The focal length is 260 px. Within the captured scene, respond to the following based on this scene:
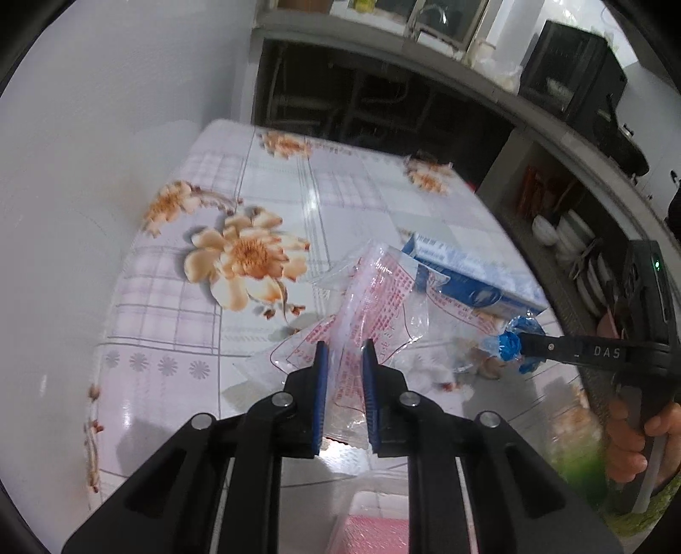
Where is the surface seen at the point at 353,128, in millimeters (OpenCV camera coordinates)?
(65, -765, 1095)

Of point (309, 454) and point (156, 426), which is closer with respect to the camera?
point (309, 454)

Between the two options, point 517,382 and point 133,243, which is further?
point 517,382

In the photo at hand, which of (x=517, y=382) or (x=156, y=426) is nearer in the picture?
(x=156, y=426)

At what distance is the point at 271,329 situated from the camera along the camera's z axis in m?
0.200

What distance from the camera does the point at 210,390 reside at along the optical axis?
6.12 inches

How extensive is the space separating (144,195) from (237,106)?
2.315 feet

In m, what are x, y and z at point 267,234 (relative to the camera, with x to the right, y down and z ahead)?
(-0.076, -0.055, 0.262)

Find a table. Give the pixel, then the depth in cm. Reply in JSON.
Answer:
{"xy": [273, 179], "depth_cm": 32.5}

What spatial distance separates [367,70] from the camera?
72.2cm

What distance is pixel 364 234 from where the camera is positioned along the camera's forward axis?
0.993ft

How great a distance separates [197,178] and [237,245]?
127 millimetres

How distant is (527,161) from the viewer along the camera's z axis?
0.707 m

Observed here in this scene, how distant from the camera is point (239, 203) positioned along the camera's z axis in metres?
0.275

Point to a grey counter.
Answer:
(424,51)

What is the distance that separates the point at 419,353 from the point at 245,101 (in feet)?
3.056

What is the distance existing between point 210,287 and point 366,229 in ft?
0.626

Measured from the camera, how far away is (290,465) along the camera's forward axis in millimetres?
142

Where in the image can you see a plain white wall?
(107, 107)

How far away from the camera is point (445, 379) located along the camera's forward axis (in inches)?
8.36
